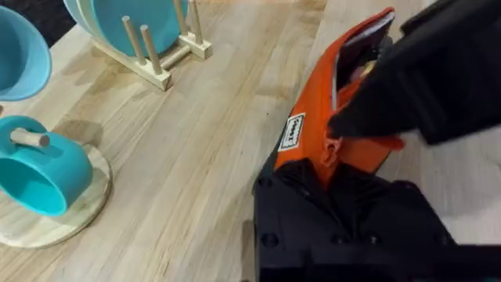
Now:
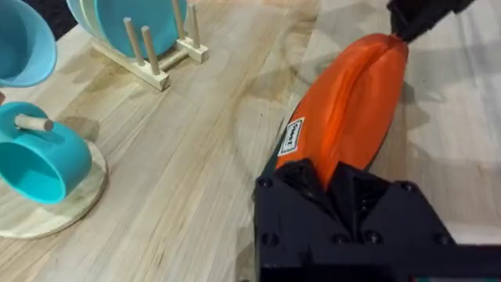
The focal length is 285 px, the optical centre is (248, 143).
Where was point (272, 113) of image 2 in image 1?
[278, 111]
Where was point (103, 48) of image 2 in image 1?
[104, 47]
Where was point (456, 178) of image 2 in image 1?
[475, 178]
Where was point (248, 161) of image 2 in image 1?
[254, 164]
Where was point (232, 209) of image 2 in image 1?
[237, 215]
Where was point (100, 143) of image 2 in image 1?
[104, 148]
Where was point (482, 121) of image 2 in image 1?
out of view
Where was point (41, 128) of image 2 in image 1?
[37, 144]
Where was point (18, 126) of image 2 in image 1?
[14, 142]
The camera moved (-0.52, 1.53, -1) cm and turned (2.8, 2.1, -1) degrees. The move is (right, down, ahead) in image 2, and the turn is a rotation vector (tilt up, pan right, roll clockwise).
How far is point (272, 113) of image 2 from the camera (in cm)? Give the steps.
In image 1: (278, 111)
Lens distortion: small
Corrected for the turn = (278, 111) rotated by (-2.8, -2.1, 1) degrees = (268, 126)
Shift in y = 126 - 113 = 13 px
Pixels from centre = 126 - 143 = -17 px
Depth = (focal length * move down - pixels from centre * move ahead) / shift = (285 * 1.53 - (-17) * (-1)) / 13 = (436.05 - 17) / 13 = 419.05 / 13 = 32.2 cm
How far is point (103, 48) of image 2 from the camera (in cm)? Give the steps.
In image 1: (104, 47)
Lens distortion: small
Corrected for the turn = (104, 47) rotated by (-2.8, -2.1, 1) degrees = (95, 58)
Shift in y = 58 - 48 = 10 px
Pixels from centre = 58 - 143 = -85 px
Depth = (focal length * move down - pixels from centre * move ahead) / shift = (285 * 1.53 - (-85) * (-1)) / 10 = (436.05 - 85) / 10 = 351.05 / 10 = 35.1 cm
